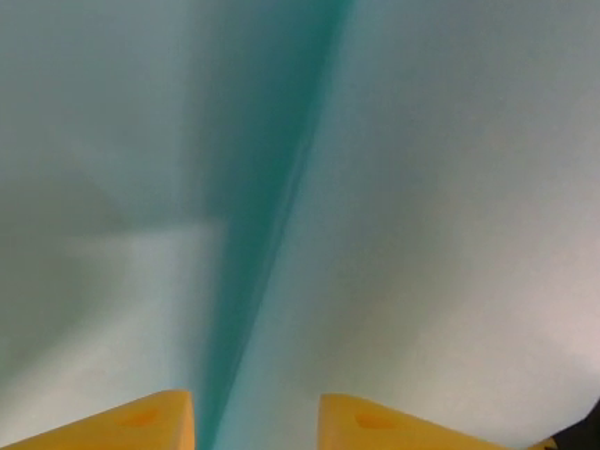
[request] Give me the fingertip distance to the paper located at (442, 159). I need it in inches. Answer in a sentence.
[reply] It's 2.1 inches.
